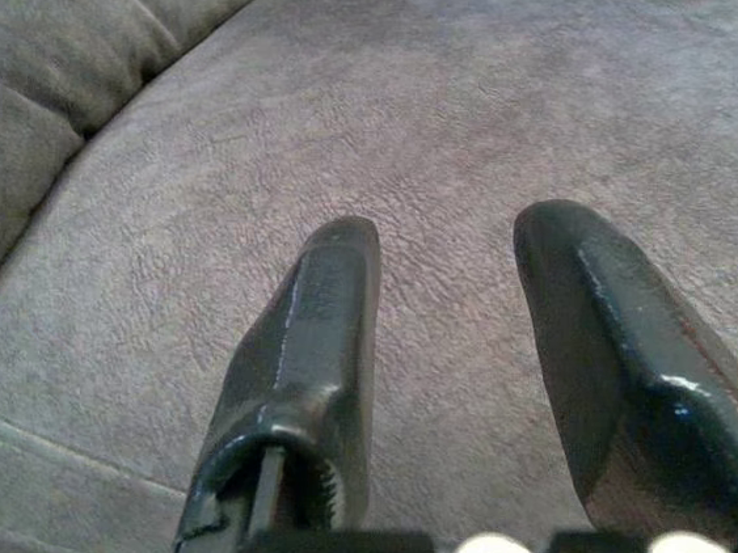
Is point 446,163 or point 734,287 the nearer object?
point 734,287

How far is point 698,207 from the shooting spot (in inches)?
7.22

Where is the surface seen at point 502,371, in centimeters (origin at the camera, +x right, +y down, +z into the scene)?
(4.1, 2.9, 16.4)

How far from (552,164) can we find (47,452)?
203mm

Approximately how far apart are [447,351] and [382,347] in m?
0.021

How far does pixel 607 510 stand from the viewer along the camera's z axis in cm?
7.0

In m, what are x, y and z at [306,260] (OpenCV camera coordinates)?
(-0.009, -0.003, 0.078)

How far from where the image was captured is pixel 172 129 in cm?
23.4

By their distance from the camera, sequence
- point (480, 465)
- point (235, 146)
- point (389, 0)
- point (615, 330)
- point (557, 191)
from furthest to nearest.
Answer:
point (389, 0) > point (235, 146) > point (557, 191) > point (480, 465) > point (615, 330)

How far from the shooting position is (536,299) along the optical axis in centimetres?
8.8

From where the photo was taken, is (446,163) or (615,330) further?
(446,163)

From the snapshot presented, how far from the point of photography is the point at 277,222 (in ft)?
0.638

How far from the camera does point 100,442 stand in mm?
174

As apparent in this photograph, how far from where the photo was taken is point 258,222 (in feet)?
0.641

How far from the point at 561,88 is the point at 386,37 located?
0.318 ft

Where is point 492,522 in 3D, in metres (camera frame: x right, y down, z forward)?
(0.037, 0.074, 0.161)

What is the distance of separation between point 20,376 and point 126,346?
0.037 m

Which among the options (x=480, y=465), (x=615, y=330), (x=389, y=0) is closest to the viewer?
(x=615, y=330)

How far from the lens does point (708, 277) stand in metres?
0.170

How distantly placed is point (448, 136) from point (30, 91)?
0.168 meters

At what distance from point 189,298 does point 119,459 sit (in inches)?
2.19

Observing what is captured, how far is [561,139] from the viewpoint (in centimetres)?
20.6

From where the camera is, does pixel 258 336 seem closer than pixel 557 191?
Yes
